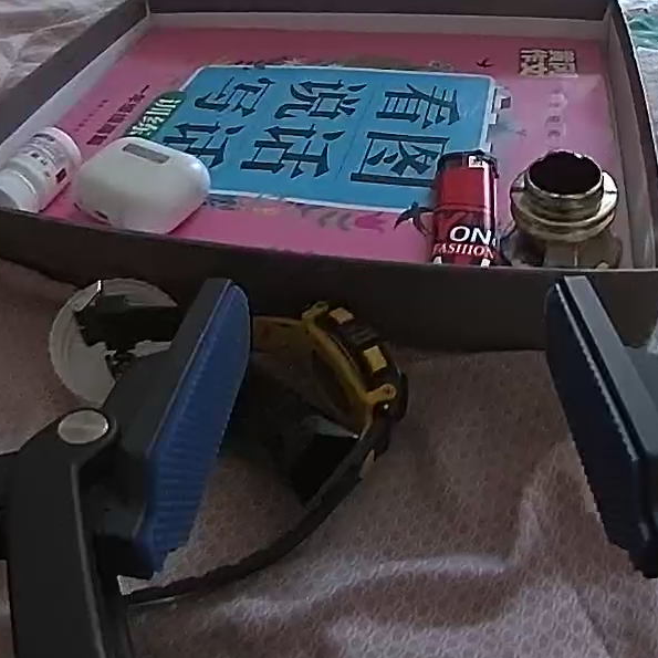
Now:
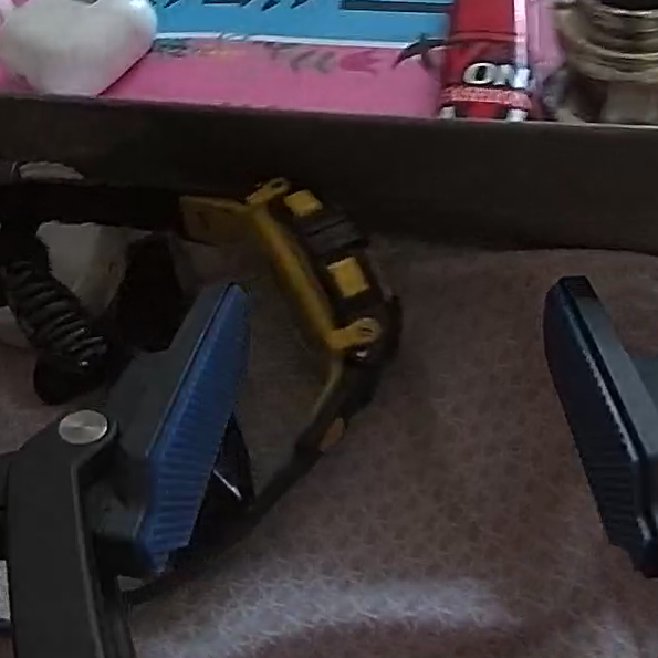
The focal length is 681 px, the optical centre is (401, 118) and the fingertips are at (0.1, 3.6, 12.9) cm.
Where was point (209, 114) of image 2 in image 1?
[258, 254]
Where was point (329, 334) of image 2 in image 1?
[362, 394]
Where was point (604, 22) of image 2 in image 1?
[544, 202]
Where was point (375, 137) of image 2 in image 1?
[385, 277]
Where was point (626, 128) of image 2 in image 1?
[557, 271]
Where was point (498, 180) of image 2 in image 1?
[471, 306]
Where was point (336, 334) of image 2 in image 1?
[368, 395]
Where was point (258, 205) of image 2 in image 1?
[309, 319]
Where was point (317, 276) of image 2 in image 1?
[354, 357]
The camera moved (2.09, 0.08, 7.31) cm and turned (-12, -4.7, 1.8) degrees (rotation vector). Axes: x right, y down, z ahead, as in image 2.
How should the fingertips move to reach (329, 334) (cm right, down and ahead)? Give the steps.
Match in image 1: (362, 394)
Lens distortion: noticeable, but triangulation still works here
Corrected for the turn = (362, 394) rotated by (12, 4.7, -1.8) degrees = (425, 239)
Shift in x = 425 − 329 = 96 px
Pixels from centre = 425 − 401 = 24 px
Depth = (focal length × move right − pixels from centre × move ahead) / shift = (681 × 2.09 − 24 × 7.31) / 96 = (1423.29 − 175.44) / 96 = 1247.85 / 96 = 13.0 cm
Right of the camera ≈ -1.4 cm
Down from the camera ≈ 4.3 cm
From the fingertips = (right, down, depth) − fingertips = (-1.4, 4.3, 13.0) − (0.1, 3.6, 12.9) = (-1.5, 0.7, 0.1) cm
Between the fingers? yes
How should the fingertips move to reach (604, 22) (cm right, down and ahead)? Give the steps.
Match in image 1: (544, 202)
Lens distortion: too large to triangulate
Depth by eye ≈ 13.8 cm
Right of the camera ≈ 4.3 cm
Down from the camera ≈ -2.0 cm
From the fingertips = (right, down, depth) − fingertips = (4.3, -2.0, 13.8) − (0.1, 3.6, 12.9) = (4.2, -5.6, 0.9) cm
Between the fingers? no
